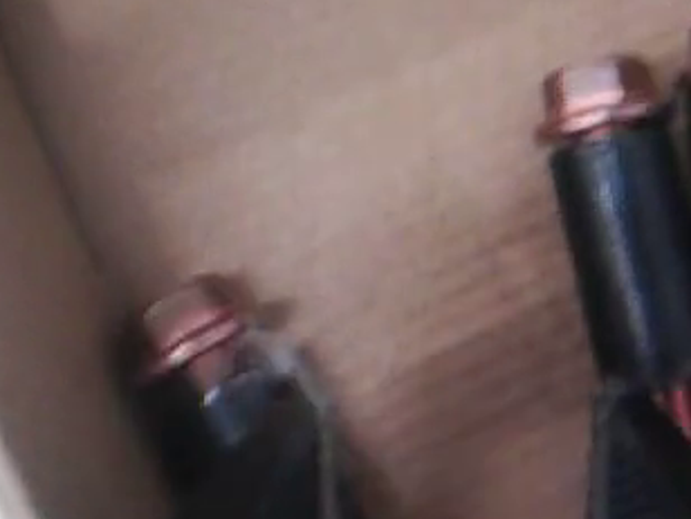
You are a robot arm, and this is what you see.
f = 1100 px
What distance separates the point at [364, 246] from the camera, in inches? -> 6.6
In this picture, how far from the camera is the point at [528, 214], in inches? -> 6.4
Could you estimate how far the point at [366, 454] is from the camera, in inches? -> 6.6
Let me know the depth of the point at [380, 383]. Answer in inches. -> 6.6
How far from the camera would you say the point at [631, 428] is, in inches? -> 4.0
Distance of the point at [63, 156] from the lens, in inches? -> 6.7
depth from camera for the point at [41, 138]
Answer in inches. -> 6.7
